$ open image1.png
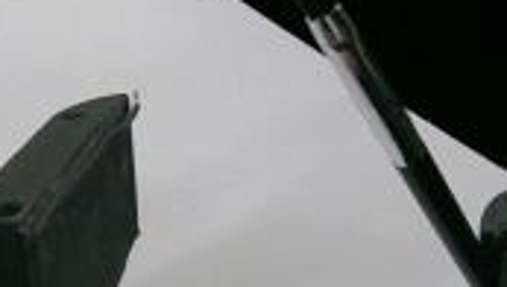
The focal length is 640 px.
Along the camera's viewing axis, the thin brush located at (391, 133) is 9.6 cm out.
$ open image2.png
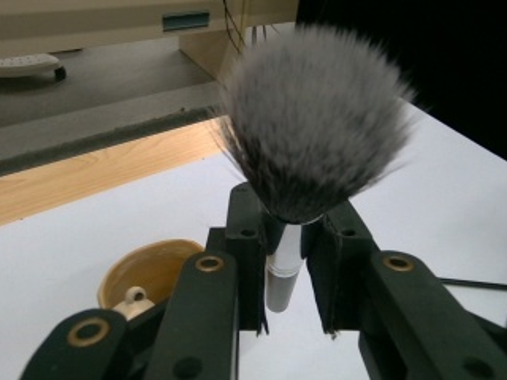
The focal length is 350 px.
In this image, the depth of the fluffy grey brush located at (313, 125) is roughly 6.3 cm.
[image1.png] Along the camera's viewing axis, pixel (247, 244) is 32.5 cm out.
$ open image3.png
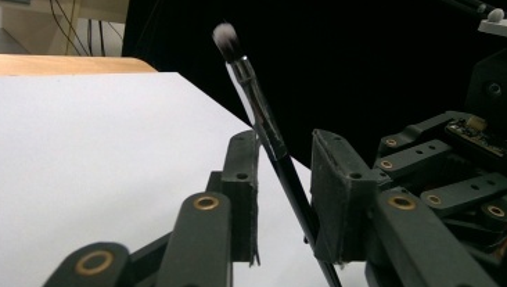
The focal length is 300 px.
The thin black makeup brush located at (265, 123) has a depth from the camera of 8.9 cm.
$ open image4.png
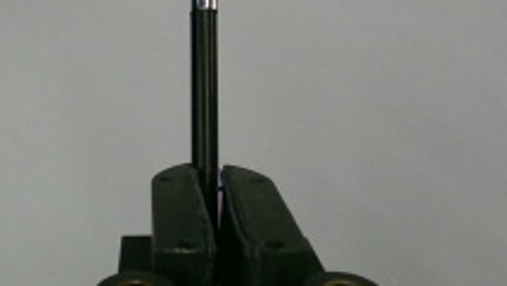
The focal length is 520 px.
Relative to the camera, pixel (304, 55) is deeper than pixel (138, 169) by 3.8 cm.
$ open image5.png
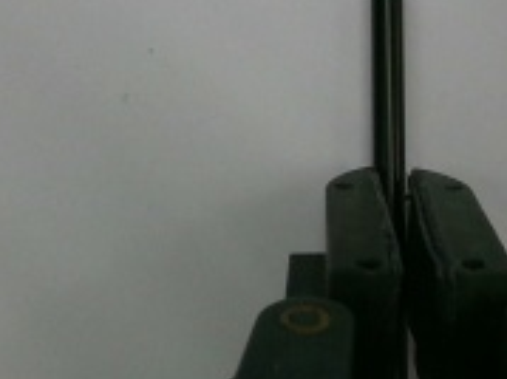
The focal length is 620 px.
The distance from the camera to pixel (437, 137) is 11.0 cm.
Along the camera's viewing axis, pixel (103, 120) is 11.8 cm out.
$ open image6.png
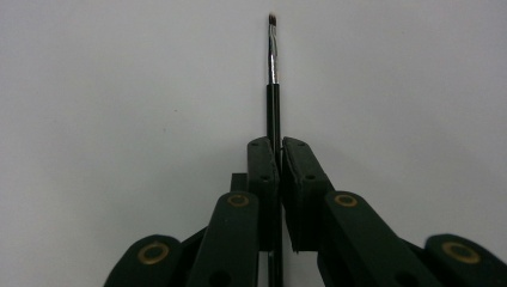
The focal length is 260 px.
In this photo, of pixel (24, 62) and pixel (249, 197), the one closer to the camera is pixel (249, 197).
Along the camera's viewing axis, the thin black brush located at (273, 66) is 12.2 cm out.
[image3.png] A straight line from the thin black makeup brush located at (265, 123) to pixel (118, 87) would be 41.1 cm long.
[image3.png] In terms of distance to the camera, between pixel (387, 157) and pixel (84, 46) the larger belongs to pixel (84, 46).
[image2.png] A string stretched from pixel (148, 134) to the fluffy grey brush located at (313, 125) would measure 145.9 cm.
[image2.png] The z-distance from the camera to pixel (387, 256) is 7.4 cm.
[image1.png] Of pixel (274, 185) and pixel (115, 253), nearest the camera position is pixel (115, 253).
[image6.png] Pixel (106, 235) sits 10.7 cm from the camera.
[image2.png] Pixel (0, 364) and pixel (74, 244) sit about 10.6 cm from each other.
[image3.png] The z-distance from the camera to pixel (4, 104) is 31.2 cm.
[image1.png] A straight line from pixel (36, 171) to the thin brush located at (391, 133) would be 5.0 cm long.
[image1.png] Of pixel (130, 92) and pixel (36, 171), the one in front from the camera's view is pixel (36, 171).
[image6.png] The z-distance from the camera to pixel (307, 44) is 12.4 cm.
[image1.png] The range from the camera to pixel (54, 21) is 44.3 cm.
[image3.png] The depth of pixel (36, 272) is 19.8 cm.
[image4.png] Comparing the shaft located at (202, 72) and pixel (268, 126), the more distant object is pixel (268, 126).
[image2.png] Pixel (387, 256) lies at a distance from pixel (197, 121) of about 154.2 cm.
